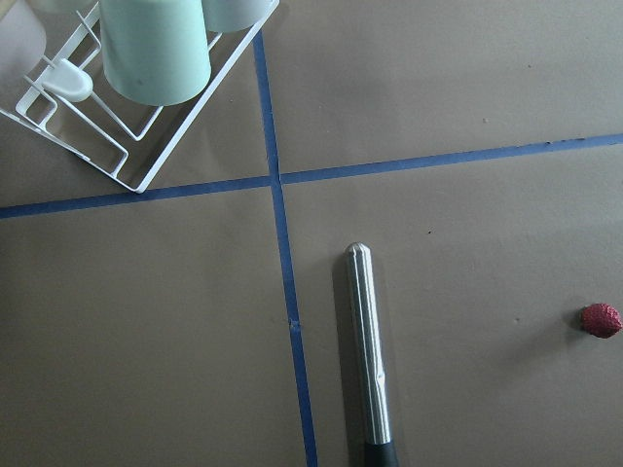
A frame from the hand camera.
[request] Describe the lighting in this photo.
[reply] The lighting is rather dim, with soft shadows on the surface.
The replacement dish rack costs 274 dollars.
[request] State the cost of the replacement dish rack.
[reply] 274 dollars
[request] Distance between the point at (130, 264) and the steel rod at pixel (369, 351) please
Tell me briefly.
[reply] Just about 223 millimeters.
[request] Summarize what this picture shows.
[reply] A grayish surface marked with crossing blue lines holds a shiny metal rod with a dark end, a small dark red object, and a white wire rack with cups or similar containers in it.
